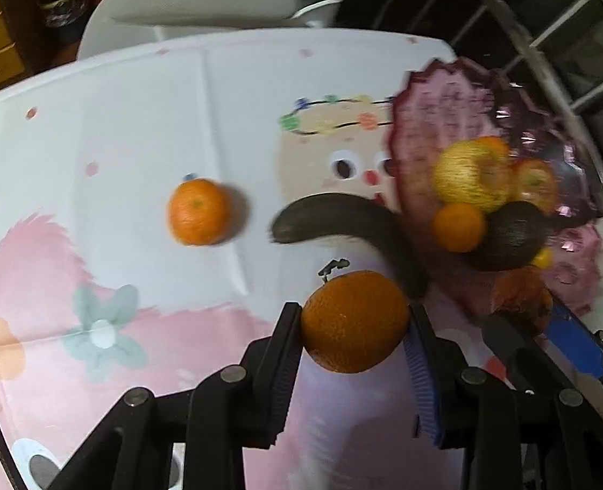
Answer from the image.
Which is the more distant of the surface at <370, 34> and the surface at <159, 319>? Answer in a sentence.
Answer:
Of the two, the surface at <370, 34> and the surface at <159, 319>, the farther is the surface at <370, 34>.
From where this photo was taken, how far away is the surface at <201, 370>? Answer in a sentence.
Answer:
From the viewpoint of this photo, the surface at <201, 370> is 21.4 centimetres away.
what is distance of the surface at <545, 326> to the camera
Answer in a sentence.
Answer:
From the lens, the surface at <545, 326> is about 11.8 centimetres away.
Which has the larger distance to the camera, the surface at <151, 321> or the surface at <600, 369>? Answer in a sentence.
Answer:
Comparing how far the surface at <151, 321> and the surface at <600, 369> are from the camera, the farther is the surface at <151, 321>.
